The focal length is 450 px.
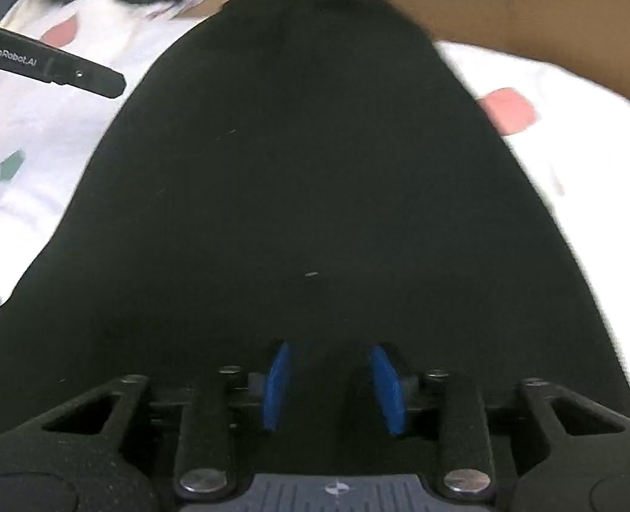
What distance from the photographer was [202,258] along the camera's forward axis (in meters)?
0.258

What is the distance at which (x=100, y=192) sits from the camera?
1.003ft

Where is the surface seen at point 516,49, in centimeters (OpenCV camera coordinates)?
(18.1, -18.8, 34.6)

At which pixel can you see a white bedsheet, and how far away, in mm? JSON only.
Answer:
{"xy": [615, 174], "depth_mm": 236}

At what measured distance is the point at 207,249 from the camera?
0.857 ft

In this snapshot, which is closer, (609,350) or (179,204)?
(609,350)

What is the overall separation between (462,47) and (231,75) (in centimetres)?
20.8

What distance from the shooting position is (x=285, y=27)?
1.228ft

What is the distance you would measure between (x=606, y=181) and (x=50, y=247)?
0.380m

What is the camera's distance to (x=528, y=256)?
0.207 meters

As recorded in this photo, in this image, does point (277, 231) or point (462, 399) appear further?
point (277, 231)

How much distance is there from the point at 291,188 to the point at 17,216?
0.270 m

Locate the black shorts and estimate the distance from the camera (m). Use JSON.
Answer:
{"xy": [307, 198], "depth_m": 0.270}

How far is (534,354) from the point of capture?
0.180 meters

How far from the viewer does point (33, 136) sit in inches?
16.59

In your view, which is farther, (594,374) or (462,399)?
(594,374)

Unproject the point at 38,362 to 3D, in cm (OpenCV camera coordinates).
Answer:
(-16.8, 6.5, 22.9)

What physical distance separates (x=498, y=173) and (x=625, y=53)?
0.171 metres

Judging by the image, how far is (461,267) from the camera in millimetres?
216
